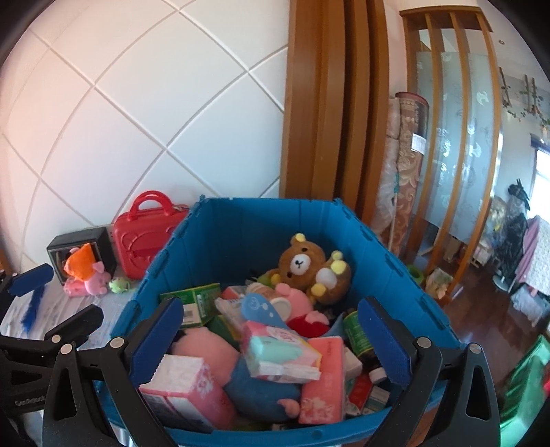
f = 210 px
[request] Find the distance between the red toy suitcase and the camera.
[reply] It's roughly 57.9 cm from the lens.
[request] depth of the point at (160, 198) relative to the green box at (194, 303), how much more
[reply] The point at (160, 198) is farther by 35.4 cm.
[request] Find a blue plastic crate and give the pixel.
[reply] (261, 220)
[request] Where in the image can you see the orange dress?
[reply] I can't find the orange dress in this picture.
